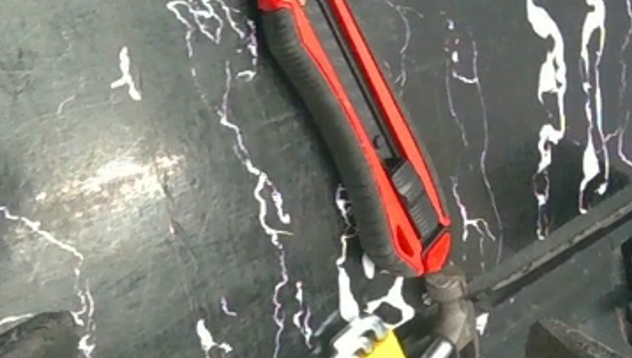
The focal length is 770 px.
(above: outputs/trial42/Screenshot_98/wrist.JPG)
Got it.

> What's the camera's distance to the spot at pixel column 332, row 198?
About 11.8 inches.
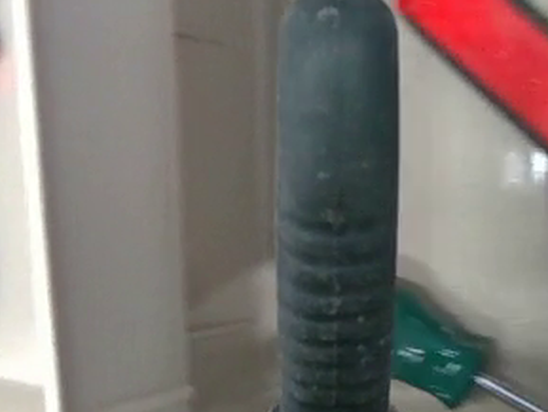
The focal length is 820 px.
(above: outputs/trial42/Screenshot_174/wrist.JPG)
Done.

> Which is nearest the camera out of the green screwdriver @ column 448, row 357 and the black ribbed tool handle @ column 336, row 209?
The black ribbed tool handle is in front.
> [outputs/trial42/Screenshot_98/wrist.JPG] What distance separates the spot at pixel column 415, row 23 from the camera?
About 12.5 inches from the camera.
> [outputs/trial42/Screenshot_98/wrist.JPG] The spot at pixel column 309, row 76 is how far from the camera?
I'd say 10.6 inches.
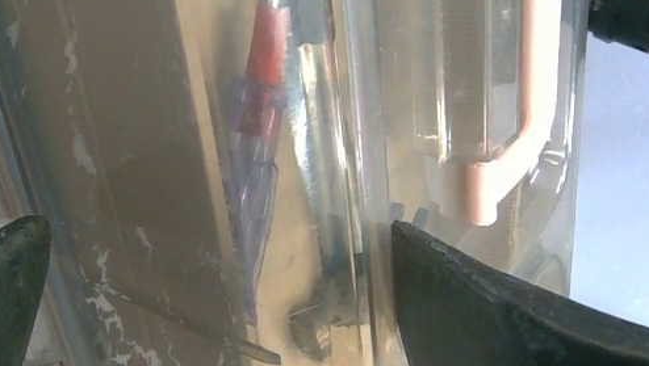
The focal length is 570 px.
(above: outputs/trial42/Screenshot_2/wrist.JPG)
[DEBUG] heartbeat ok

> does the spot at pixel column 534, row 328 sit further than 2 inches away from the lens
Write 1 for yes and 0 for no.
1
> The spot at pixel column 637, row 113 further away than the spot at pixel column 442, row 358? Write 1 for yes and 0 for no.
1
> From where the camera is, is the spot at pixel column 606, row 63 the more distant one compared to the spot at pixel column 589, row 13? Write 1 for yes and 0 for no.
1
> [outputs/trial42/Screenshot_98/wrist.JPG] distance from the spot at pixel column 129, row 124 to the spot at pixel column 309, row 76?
Straight line: 2.6 inches.
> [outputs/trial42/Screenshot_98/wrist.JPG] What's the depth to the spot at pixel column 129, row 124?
Maybe 9.5 inches.
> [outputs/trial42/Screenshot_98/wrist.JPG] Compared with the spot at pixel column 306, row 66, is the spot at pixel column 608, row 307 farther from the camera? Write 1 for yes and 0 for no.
1
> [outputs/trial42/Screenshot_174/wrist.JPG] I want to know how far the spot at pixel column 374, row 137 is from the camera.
Approximately 3.1 inches.
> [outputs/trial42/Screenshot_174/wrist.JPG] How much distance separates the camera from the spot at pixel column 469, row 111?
11.5 inches from the camera.
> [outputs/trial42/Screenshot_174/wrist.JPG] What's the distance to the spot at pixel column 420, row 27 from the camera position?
Close to 11.1 inches.
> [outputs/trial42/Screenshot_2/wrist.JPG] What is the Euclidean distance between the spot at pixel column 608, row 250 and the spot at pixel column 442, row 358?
Straight line: 31.9 inches.
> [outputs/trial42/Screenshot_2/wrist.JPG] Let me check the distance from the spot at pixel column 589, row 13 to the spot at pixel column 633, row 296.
~28.0 inches
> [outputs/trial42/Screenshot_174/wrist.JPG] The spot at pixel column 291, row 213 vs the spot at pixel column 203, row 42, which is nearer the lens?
The spot at pixel column 291, row 213 is nearer.
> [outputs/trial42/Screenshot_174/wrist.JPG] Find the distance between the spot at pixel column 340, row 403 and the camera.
Depth: 3.5 inches.
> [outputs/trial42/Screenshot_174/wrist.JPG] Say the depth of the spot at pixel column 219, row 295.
I'd say 13.1 inches.
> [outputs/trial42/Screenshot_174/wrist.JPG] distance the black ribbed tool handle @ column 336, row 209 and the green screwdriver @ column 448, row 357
Estimated: 8.0 inches.
